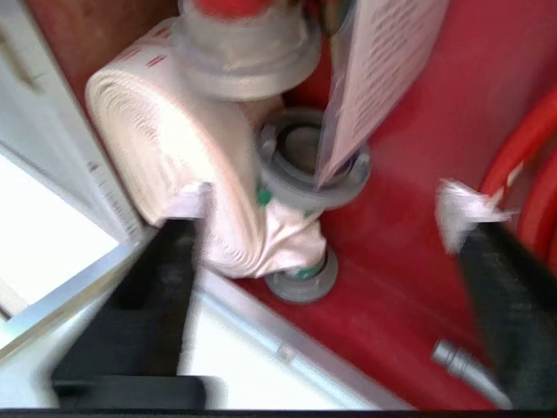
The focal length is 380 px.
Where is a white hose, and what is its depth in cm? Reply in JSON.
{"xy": [178, 138], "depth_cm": 33.2}
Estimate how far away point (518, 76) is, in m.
0.252
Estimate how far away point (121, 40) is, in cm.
37.0
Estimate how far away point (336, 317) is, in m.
0.519
